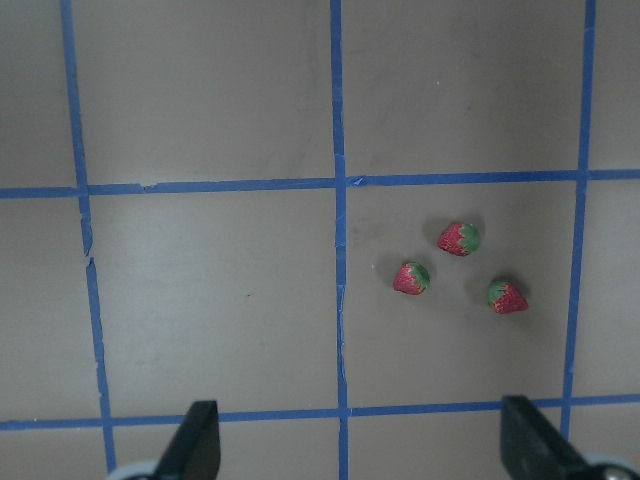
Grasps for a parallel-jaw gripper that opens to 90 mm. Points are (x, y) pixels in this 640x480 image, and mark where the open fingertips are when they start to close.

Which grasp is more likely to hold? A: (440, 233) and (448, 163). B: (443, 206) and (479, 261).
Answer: B

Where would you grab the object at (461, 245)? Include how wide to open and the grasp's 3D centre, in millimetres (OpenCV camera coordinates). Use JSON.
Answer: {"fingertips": [[443, 261], [469, 212]], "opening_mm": 54, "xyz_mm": [131, -4, 452]}

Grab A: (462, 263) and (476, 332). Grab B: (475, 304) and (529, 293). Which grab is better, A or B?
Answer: B

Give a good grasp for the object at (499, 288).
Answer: [[499, 269], [504, 317]]

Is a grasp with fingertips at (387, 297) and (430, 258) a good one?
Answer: Yes

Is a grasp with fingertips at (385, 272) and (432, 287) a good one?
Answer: Yes

